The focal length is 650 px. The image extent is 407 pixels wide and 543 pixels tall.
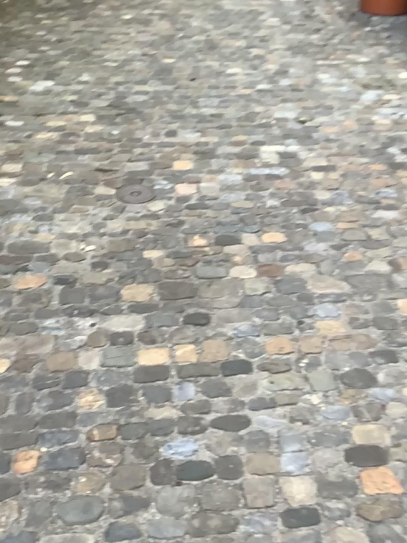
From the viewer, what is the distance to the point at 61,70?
441cm

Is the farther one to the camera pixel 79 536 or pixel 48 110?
pixel 48 110

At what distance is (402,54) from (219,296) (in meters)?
3.27

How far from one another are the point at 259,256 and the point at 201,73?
7.13 feet

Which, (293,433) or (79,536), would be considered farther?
(293,433)

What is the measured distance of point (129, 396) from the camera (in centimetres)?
200

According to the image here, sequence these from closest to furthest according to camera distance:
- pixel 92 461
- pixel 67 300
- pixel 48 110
pixel 92 461
pixel 67 300
pixel 48 110

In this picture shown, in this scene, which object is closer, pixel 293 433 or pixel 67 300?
pixel 293 433

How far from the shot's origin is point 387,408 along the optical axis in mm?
1951

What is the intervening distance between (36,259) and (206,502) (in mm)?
1301

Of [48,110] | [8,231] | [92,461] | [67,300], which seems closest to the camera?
[92,461]

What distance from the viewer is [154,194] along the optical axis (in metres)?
3.03

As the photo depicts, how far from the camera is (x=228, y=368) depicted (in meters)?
2.10

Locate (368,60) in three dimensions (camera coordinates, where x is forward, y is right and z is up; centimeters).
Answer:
(467, 119, 152)

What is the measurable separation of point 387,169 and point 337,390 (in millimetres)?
1610

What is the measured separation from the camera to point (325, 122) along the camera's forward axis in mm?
3731

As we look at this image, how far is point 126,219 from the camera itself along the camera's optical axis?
2847 millimetres

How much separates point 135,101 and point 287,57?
1.35 meters

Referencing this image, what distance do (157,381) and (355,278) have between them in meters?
0.92

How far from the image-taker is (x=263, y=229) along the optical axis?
110 inches

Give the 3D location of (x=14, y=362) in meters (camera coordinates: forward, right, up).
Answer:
(2.12, -0.61, -0.30)

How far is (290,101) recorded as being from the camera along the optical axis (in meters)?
4.00

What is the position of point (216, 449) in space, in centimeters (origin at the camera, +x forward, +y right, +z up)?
(184, 4, -50)
